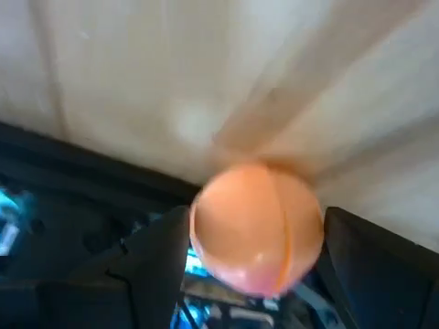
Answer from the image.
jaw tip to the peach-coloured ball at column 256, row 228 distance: 0.005 m
